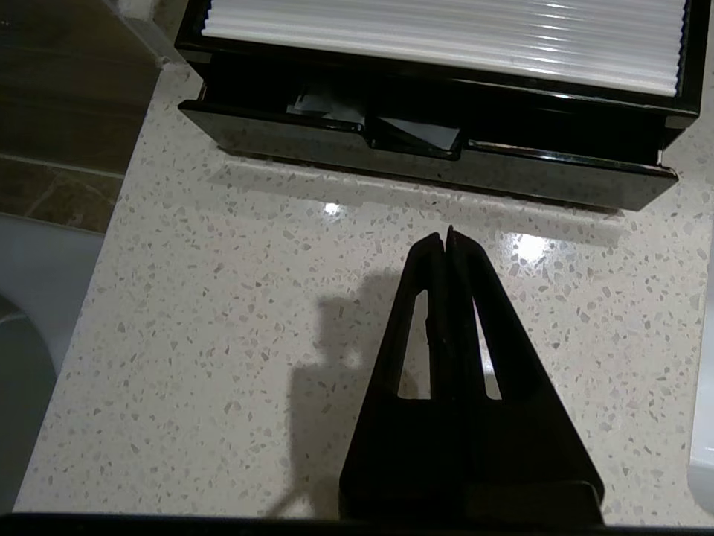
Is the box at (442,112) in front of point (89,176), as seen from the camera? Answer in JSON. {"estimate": true}
